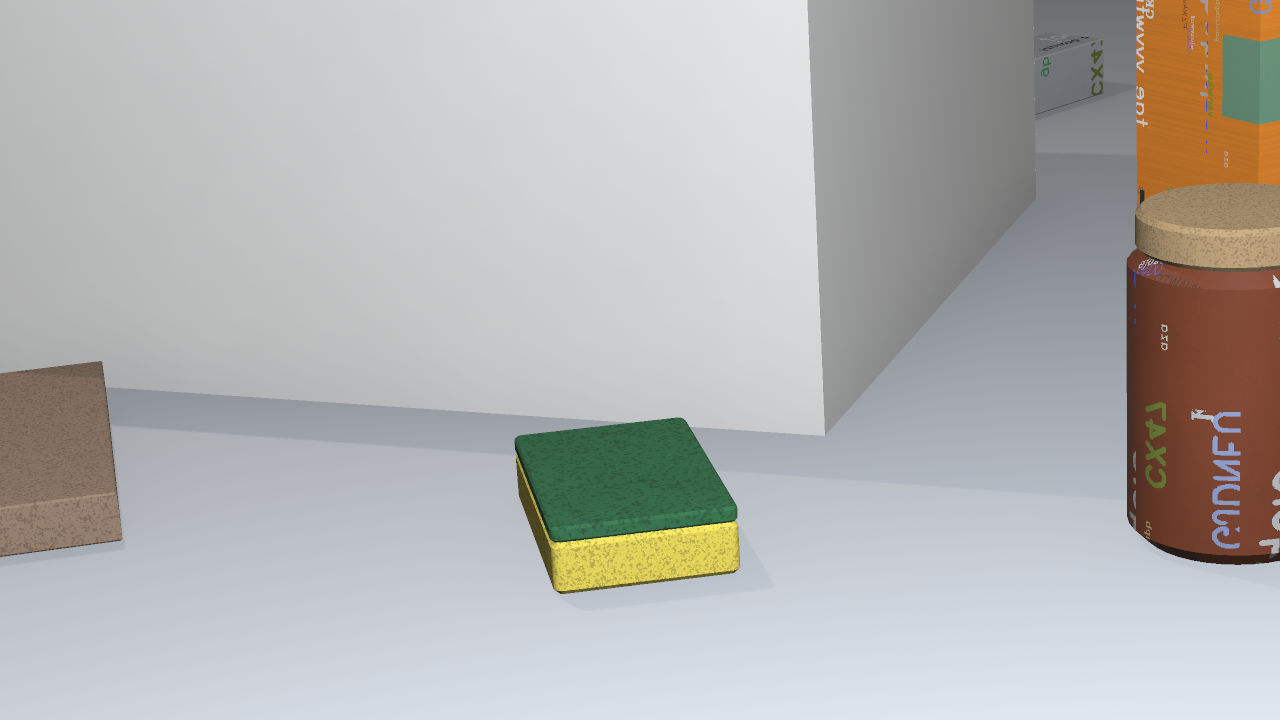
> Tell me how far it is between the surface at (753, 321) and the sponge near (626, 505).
Roughly 0.159m.
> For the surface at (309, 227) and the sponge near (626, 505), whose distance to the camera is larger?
The surface at (309, 227).
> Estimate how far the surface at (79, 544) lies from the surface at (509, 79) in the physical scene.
Roughly 0.261m.
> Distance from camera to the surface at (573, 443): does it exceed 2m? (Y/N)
N.
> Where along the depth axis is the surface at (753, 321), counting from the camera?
Roughly 1.076m.
